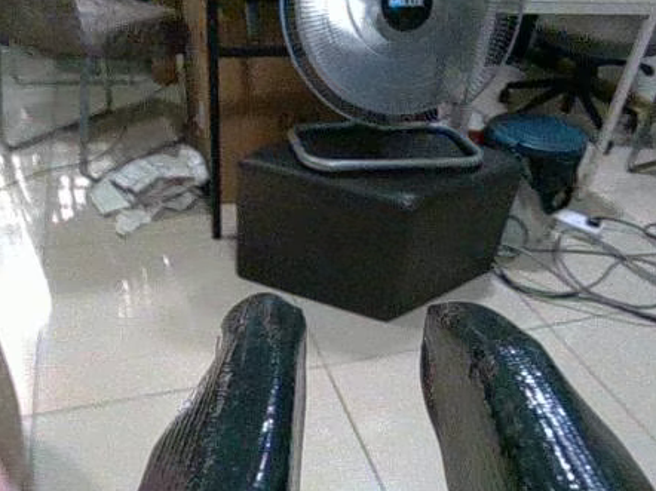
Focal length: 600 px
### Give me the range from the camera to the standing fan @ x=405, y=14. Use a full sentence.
The image puts the standing fan @ x=405, y=14 at a depth of 108 centimeters.

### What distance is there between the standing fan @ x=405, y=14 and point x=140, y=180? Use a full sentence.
Between the standing fan @ x=405, y=14 and point x=140, y=180, the distance is 78 centimeters.

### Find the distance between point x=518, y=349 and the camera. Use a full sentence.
In camera coordinates, point x=518, y=349 has a depth of 8 centimeters.

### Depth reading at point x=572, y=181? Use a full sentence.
Measured from the camera, point x=572, y=181 is 146 centimeters away.

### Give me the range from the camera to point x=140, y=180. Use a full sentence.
The image puts point x=140, y=180 at a depth of 150 centimeters.

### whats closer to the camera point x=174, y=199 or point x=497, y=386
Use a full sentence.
Between point x=174, y=199 and point x=497, y=386, the lens is nearest to point x=497, y=386.

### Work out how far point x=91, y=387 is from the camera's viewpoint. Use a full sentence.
In camera coordinates, point x=91, y=387 has a depth of 103 centimeters.

